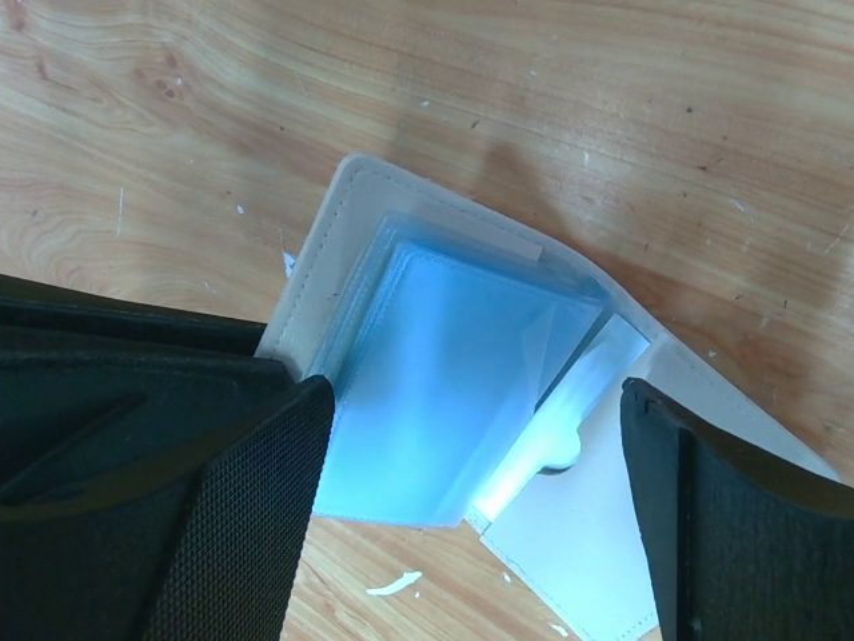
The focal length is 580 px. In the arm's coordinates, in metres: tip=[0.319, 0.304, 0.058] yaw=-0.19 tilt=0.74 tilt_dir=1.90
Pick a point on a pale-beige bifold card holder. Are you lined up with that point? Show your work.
Pale-beige bifold card holder: at (474, 337)
Where the gripper would land if lowered straight down: (479, 390)
Gap right in the picture: about 0.000 m
Gap up in the picture: about 0.015 m
Picture right, in the arm's axes = (cos(yaw), sin(yaw)) = (cos(-0.19), sin(-0.19)) = (0.982, -0.189)
Picture up, in the arm's axes = (-sin(yaw), cos(yaw)) = (0.189, 0.982)
Move = gap right * picture right + gap up * picture up = 0.000 * (0.982, -0.189) + 0.015 * (0.189, 0.982) = (0.003, 0.015) m
Target = tip + move = (0.319, 0.304) + (0.003, 0.015) = (0.322, 0.319) m
Distance to move = sqrt(0.003^2 + 0.015^2) = 0.015 m
Lined up (within 0.02 m)? 0.015 < 0.02, so yes
